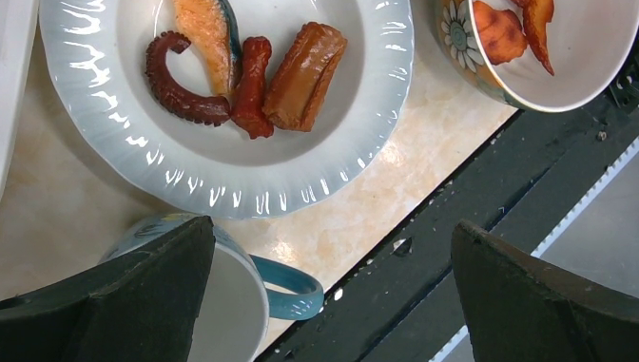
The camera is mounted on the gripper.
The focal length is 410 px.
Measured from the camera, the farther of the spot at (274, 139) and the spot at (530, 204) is the spot at (530, 204).
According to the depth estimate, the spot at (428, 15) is 0.312 meters from the camera.
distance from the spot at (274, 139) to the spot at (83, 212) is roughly 0.127 meters
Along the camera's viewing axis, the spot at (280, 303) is 0.214 meters out.
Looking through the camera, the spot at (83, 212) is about 0.256 meters away.
